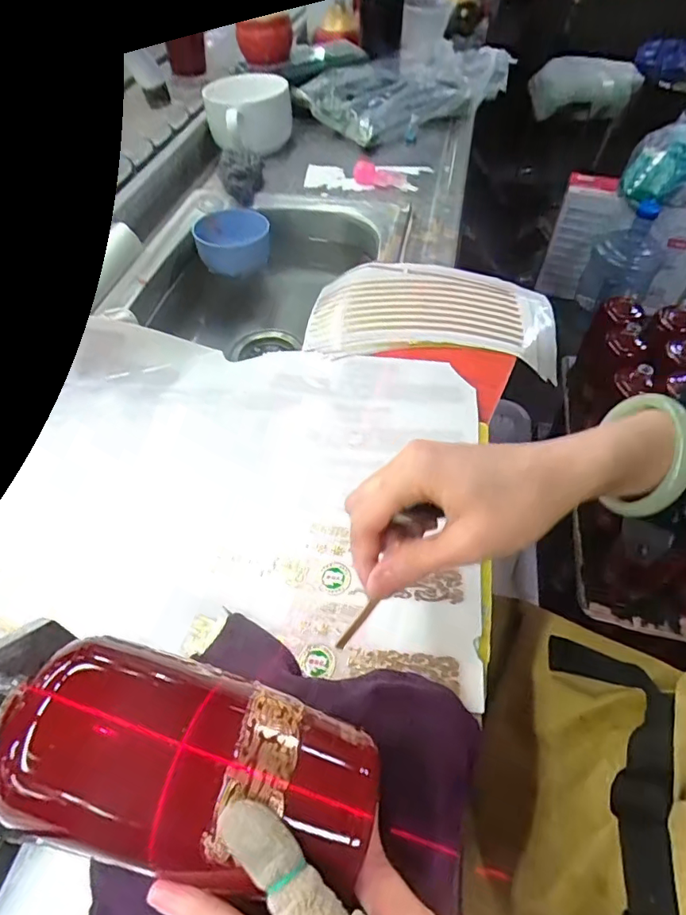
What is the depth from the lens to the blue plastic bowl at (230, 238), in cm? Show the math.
Edges: (193, 239), (270, 239)
Actual span across the view ≈ 11.5 cm
Span in the image = 270 − 193 = 77 px
Focal length ≈ 510 px
Depth = focal length × actual span / span in the image = 510 × 11.5 / 77 = 76.2 cm
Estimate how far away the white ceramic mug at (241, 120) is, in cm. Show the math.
Edges: (205, 114), (292, 114)
Actual span across the view ≈ 14.3 cm
Span in the image = 292 − 205 = 87 px
Depth = focal length × actual span / span in the image = 510 × 14.3 / 87 = 83.8 cm
